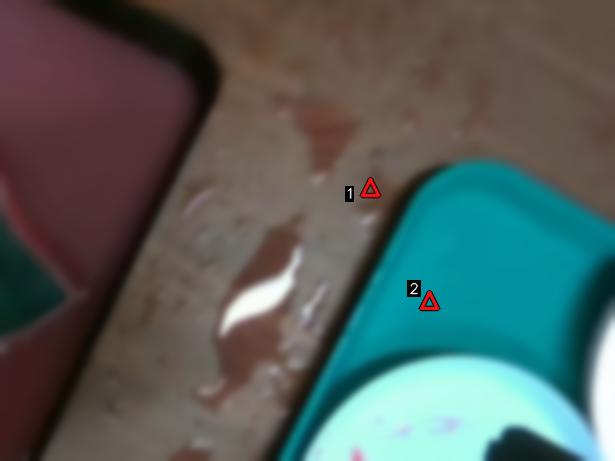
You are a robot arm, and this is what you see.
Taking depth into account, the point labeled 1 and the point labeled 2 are 7.3 cm apart.
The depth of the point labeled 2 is 35.6 cm.
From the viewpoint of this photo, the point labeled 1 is 35.3 cm away.
